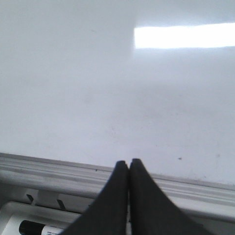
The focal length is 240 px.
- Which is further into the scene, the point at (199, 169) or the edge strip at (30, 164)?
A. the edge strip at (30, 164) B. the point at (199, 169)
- A
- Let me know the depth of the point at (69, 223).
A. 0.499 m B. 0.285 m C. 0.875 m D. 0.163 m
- B
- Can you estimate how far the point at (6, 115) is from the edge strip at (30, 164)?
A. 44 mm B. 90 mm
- A
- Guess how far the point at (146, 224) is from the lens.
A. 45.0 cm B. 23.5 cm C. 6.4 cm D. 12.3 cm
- C
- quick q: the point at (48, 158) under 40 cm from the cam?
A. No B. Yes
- B
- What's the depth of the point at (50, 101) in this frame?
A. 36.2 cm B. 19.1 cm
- B
